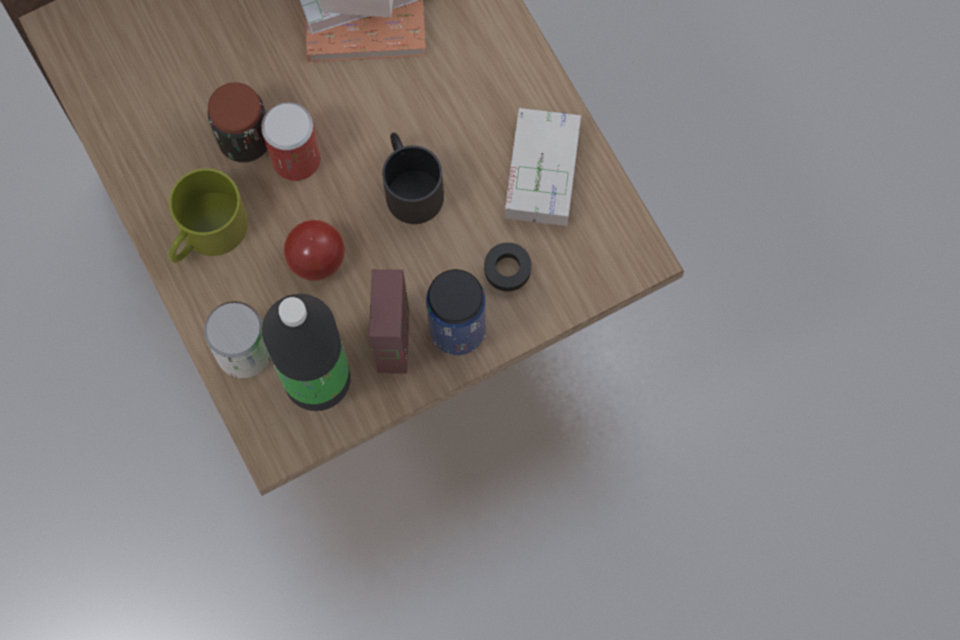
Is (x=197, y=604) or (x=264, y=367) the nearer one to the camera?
(x=264, y=367)

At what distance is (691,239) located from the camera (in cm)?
306.8

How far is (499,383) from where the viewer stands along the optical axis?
9.838ft

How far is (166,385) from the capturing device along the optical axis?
3001 millimetres

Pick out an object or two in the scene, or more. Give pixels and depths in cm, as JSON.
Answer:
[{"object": "jar", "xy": [456, 312], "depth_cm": 222.7}, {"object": "mug", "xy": [206, 214], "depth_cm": 242.3}]

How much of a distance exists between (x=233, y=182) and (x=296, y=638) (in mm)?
869

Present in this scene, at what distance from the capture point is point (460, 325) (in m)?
2.24

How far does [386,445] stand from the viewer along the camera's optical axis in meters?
2.97

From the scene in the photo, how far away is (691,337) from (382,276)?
932 millimetres

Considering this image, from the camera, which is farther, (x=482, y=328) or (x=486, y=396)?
(x=486, y=396)

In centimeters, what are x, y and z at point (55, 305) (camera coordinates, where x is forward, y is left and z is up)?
(304.1, 71.2, 2.4)

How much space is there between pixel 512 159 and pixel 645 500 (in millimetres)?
771

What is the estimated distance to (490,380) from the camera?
3.00 meters

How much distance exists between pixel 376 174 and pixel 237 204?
0.21 meters

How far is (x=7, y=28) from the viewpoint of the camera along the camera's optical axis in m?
3.19

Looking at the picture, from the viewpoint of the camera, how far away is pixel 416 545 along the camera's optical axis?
9.591 feet

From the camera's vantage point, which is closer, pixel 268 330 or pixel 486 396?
pixel 268 330

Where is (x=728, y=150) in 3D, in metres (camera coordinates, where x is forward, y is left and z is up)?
(3.113, -0.427, 0.291)
